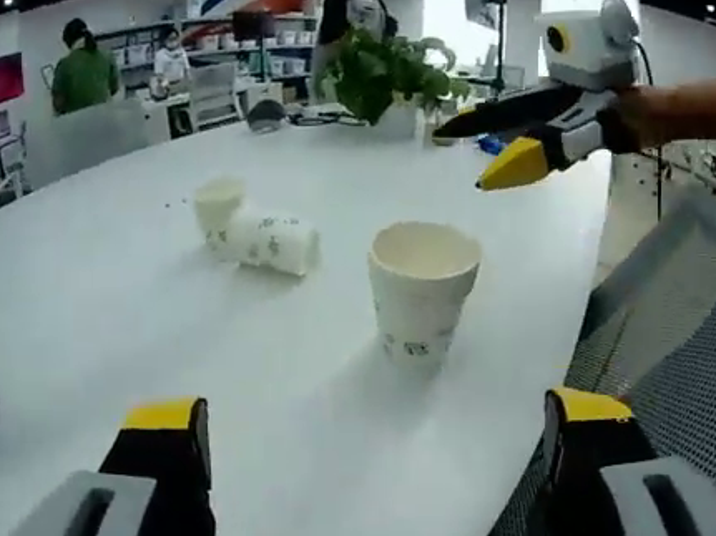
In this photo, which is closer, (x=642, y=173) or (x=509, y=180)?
(x=509, y=180)

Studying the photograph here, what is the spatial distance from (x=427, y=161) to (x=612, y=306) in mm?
519

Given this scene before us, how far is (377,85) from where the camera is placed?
2.509 ft

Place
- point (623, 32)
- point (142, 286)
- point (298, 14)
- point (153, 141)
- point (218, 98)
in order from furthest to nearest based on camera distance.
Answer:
1. point (298, 14)
2. point (218, 98)
3. point (153, 141)
4. point (142, 286)
5. point (623, 32)

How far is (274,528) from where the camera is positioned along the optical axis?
6.47 inches

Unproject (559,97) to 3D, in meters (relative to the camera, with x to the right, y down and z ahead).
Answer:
(0.177, -0.147, 0.244)

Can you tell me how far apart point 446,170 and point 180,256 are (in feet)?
1.712

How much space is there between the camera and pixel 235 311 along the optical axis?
33.3 cm

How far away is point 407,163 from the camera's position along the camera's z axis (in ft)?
2.335

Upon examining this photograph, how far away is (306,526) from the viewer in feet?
0.547

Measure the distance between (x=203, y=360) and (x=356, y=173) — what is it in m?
0.483

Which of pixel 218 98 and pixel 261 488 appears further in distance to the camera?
pixel 218 98

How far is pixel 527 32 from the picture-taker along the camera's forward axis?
426.4cm

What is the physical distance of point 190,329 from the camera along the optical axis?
1.008 ft

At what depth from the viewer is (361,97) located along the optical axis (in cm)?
80.6

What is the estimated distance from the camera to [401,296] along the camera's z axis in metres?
0.212

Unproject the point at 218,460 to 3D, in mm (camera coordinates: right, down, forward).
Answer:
(-96, 134, 202)

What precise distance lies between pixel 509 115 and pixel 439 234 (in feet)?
0.470

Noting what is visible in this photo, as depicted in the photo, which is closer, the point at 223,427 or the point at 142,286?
the point at 223,427

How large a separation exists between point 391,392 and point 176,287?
0.859 feet

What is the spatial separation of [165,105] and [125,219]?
252.6 cm

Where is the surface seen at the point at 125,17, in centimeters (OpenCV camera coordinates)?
(-348.6, -350.1, 324.8)

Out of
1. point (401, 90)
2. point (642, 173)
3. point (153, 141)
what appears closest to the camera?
point (401, 90)
